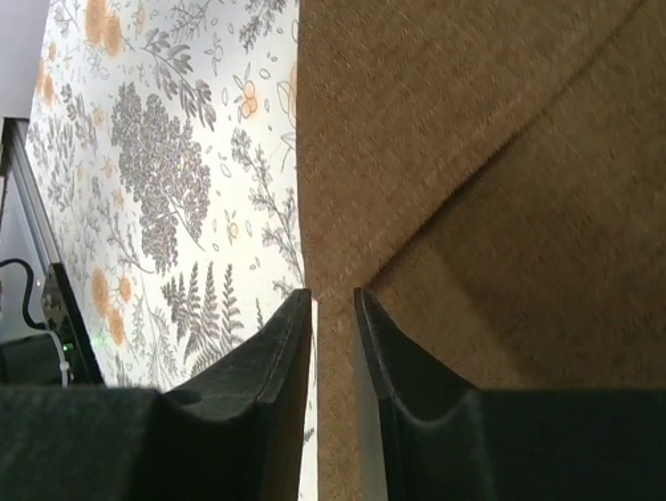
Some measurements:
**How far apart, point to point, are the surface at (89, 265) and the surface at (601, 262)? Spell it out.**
forty-two centimetres

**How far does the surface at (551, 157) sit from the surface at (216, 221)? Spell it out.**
nineteen centimetres

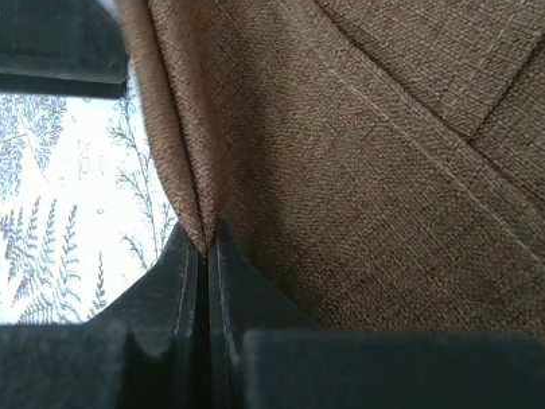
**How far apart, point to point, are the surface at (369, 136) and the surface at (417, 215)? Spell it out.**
two centimetres

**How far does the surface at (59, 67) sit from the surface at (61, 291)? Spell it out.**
fifteen centimetres

